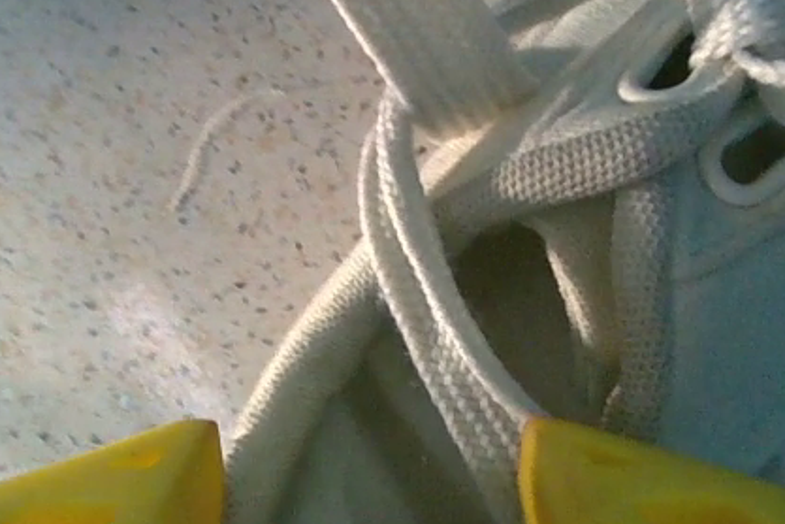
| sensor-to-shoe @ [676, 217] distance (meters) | 0.092 |
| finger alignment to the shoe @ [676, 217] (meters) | right by 0.038, up by 0.028 |
